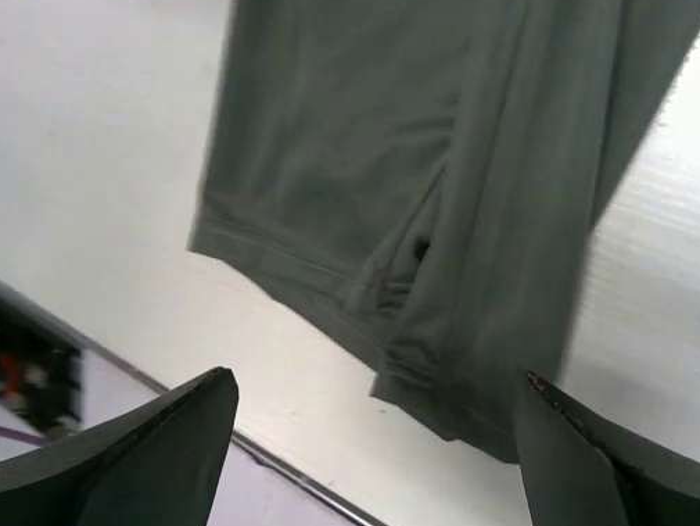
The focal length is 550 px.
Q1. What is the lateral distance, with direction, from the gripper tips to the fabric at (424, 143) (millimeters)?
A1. 18 millimeters right

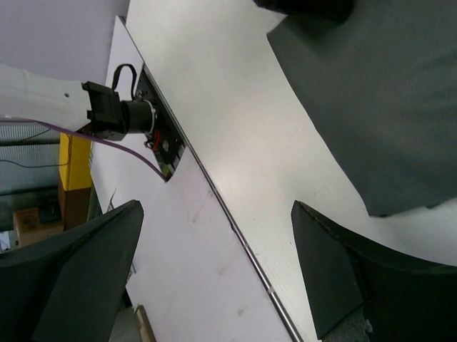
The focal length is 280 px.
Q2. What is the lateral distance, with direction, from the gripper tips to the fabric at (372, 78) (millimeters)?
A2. 118 millimeters right

